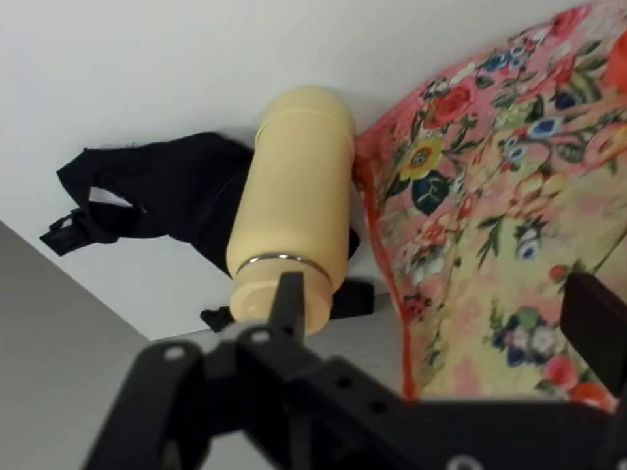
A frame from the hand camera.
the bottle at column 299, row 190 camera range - 36.0 centimeters.
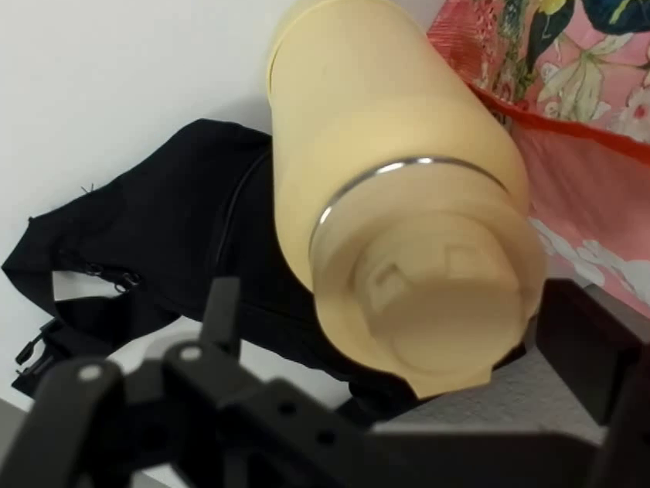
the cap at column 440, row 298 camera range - 14.0 centimeters.
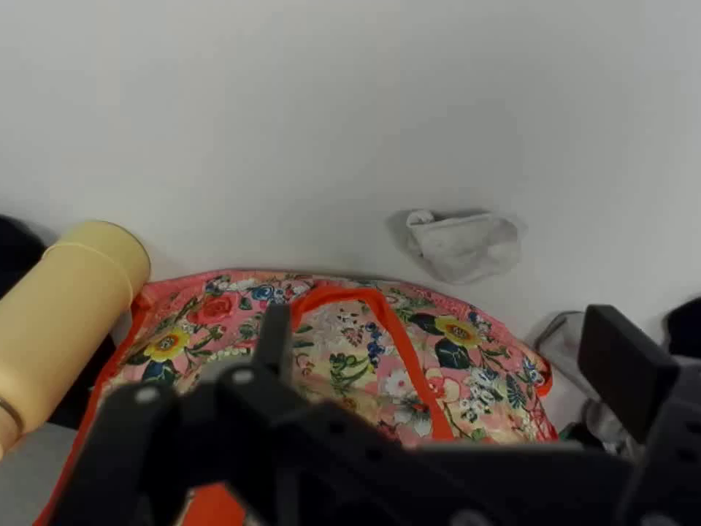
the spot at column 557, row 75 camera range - 39.7 centimeters.
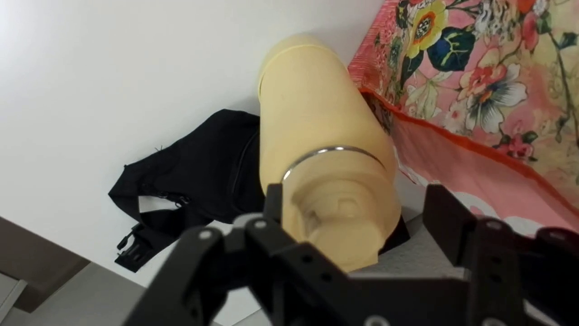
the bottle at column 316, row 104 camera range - 21.0 centimeters.
